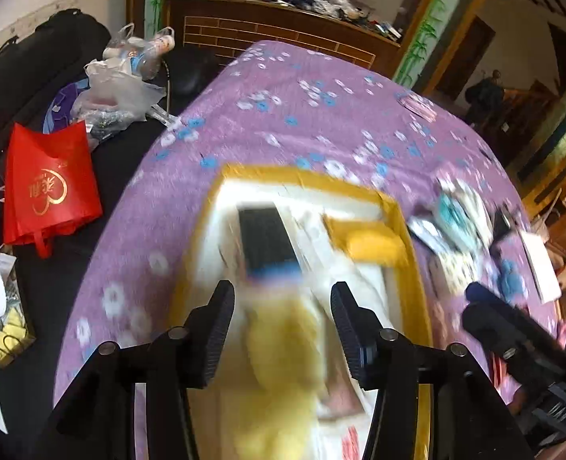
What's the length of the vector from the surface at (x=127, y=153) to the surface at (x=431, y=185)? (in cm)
About 78cm, straight-line.
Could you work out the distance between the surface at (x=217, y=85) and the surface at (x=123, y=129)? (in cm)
Somewhere around 56cm.
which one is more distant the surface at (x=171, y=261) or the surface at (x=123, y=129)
The more distant is the surface at (x=123, y=129).
